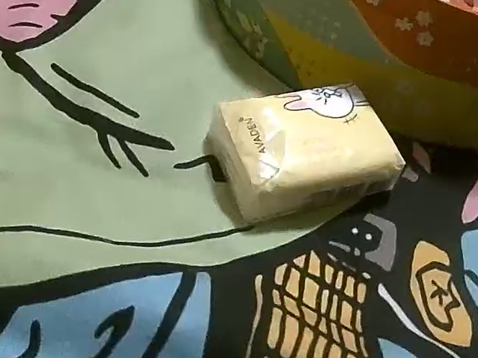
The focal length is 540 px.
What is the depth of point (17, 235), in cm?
18.6
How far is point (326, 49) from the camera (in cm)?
25.3
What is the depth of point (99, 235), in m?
0.20
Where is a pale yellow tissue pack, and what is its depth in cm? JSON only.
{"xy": [302, 152], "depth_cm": 21.7}
